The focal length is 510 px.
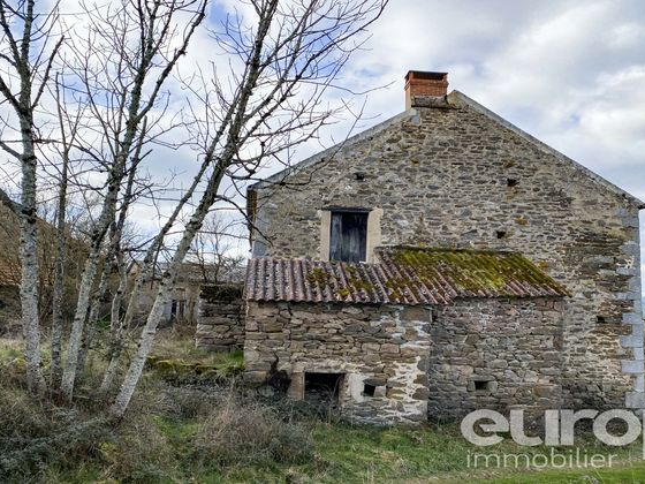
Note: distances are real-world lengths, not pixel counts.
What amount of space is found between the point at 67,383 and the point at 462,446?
5375mm

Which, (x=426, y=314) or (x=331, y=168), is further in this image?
(x=331, y=168)

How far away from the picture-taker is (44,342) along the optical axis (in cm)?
1059

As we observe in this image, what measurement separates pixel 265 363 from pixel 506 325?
418 cm

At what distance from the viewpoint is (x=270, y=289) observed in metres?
8.21

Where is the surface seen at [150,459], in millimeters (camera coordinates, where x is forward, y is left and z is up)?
(5336, 1787, -2257)

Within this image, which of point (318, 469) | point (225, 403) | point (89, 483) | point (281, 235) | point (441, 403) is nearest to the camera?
point (89, 483)

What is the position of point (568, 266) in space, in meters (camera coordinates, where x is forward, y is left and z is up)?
(10.99, -5.38, -0.54)

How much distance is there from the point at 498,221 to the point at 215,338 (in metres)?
6.65

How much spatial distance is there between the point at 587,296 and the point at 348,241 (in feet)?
17.6

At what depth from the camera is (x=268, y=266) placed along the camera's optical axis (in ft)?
30.6

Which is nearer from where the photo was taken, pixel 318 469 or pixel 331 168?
pixel 318 469

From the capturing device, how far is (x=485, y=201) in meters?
11.1

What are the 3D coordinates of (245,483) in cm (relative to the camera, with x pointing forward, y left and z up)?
(542, 81, -256)

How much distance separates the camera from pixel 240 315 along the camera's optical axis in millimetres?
11206

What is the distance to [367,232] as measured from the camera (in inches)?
429

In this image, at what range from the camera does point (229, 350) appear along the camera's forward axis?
11046 mm

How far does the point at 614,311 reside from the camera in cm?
1089

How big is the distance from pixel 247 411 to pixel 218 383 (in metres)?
1.66

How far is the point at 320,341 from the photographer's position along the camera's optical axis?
26.4 feet

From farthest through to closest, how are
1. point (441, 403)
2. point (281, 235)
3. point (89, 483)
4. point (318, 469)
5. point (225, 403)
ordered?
point (281, 235), point (441, 403), point (225, 403), point (318, 469), point (89, 483)

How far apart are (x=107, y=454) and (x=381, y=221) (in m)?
7.17

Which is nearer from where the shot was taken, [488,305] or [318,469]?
[318,469]
